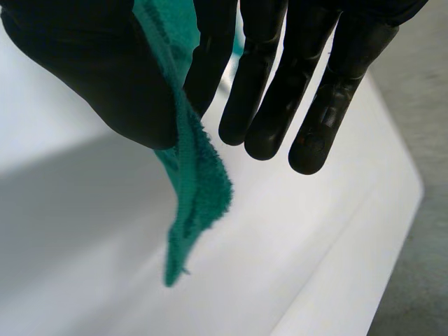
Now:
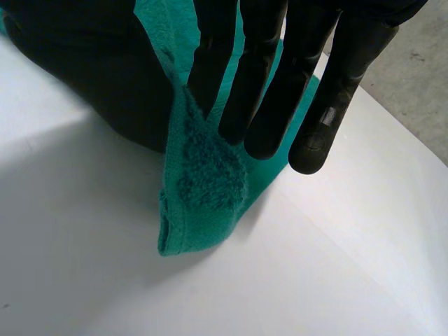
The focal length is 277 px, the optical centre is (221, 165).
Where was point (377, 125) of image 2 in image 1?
[361, 130]
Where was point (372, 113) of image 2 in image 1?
[367, 117]
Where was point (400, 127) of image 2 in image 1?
[393, 138]
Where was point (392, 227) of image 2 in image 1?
[300, 204]
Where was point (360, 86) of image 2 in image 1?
[376, 89]
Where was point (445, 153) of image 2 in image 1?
[427, 173]
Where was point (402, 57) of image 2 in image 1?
[422, 74]
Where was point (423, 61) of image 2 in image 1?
[439, 84]
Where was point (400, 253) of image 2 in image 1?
[292, 220]
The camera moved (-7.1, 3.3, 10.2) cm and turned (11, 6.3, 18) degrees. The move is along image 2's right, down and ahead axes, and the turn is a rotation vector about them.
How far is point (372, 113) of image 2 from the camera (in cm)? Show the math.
Match in image 1: (367, 117)
Lens distortion: small
With the camera's turn undone = (367, 117) rotated by (-11, -6.3, -18) degrees = (315, 136)
Shift in x = 315 − 372 = -57 px
Pixels from centre = 315 − 221 = 94 px
Depth = (focal length × move right − pixels from centre × move ahead) ÷ shift = (277 × (-7.1) − 94 × 10.2) ÷ (-57) = (-1966.7 − 958.8) ÷ (-57) = -2925.5 ÷ (-57) = 51.3 cm
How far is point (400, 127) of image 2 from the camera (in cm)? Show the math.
Match in image 1: (393, 138)
Lens distortion: small
With the camera's turn undone = (393, 138) rotated by (-11, -6.3, -18) degrees = (344, 147)
Shift in x = 344 − 400 = -56 px
Pixels from centre = 344 − 221 = 123 px
Depth = (focal length × move right − pixels from centre × move ahead) ÷ shift = (277 × (-7.1) − 123 × 10.2) ÷ (-56) = (-1966.7 − 1254.6) ÷ (-56) = -3221.3 ÷ (-56) = 57.5 cm
